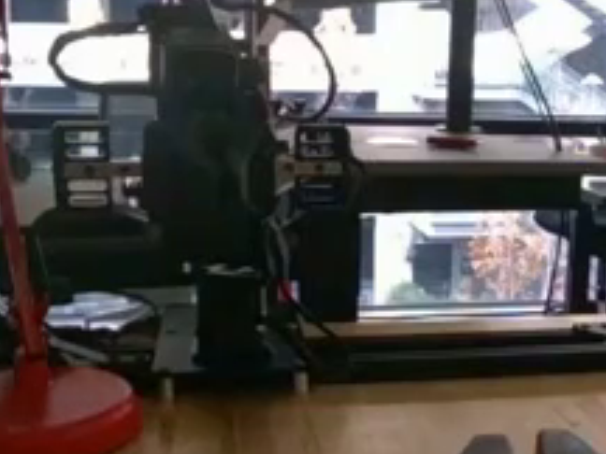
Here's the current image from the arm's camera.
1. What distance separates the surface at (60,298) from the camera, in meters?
0.89
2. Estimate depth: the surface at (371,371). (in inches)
30
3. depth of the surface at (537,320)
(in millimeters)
861
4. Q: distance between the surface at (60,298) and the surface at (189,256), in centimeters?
22
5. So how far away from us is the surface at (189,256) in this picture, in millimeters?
734
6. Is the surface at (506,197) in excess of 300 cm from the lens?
No.
